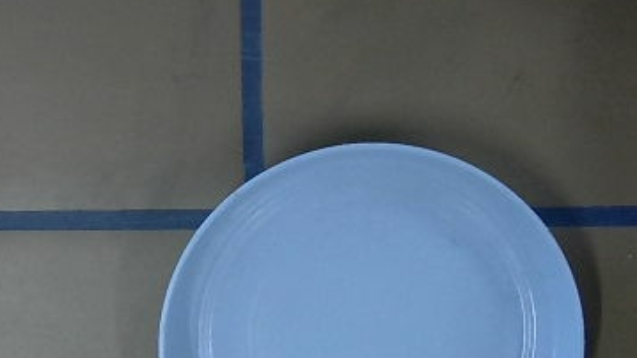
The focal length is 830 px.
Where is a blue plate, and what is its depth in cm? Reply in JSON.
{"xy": [369, 325], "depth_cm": 40.8}
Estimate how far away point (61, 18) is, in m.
0.39
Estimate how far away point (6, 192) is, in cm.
40.3
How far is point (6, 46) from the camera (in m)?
0.39
